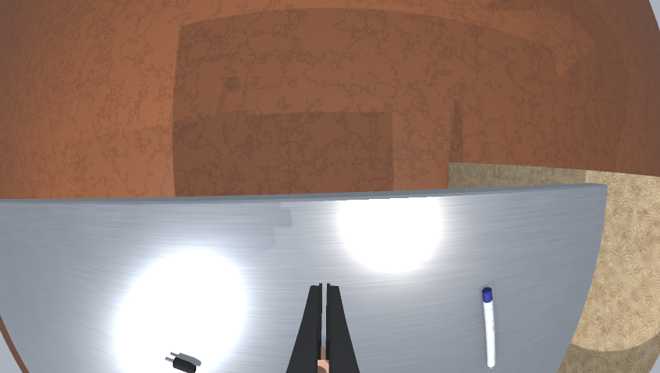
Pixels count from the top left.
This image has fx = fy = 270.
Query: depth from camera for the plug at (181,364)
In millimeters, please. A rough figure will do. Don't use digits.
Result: One hundred eighty-five millimetres
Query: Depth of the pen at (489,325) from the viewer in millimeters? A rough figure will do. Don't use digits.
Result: One hundred ninety-three millimetres
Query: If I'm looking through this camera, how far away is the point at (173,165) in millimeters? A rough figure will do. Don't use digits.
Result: Nine hundred eighty-three millimetres
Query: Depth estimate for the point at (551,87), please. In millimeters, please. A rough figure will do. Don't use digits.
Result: One thousand five millimetres
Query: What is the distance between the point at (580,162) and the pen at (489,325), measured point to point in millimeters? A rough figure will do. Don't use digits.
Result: One thousand five hundred ninety-four millimetres
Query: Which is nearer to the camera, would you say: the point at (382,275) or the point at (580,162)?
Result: The point at (382,275)
